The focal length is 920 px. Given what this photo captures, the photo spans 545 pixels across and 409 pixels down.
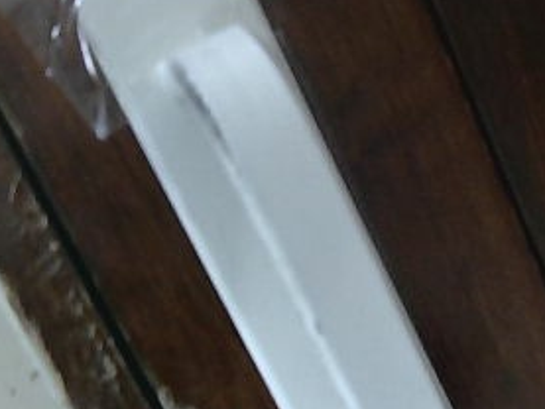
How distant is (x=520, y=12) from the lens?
0.580 feet

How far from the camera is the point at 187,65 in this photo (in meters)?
0.142

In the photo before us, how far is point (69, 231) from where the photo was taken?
0.540ft

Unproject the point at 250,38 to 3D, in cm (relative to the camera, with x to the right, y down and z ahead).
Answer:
(-0.3, -2.5, 14.4)

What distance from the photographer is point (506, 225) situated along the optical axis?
178mm

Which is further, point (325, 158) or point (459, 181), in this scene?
point (459, 181)

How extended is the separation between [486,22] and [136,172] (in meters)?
0.072

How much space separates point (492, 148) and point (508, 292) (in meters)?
0.029

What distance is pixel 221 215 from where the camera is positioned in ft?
0.503

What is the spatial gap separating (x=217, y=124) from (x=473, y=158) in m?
0.061

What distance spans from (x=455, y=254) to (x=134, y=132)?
6.4cm

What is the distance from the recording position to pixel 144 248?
167mm

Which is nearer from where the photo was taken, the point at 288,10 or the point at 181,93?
the point at 181,93

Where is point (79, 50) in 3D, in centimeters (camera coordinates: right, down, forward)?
(-3.2, -2.6, 16.4)

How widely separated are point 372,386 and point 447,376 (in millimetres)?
41

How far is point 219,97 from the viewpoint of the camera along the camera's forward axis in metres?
0.138

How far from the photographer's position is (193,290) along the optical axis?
16.8 cm

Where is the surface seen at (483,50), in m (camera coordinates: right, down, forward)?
(0.041, -0.030, 0.176)

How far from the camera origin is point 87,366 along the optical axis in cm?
16.5

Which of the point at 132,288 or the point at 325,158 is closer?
the point at 325,158

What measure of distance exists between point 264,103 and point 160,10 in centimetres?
3.5
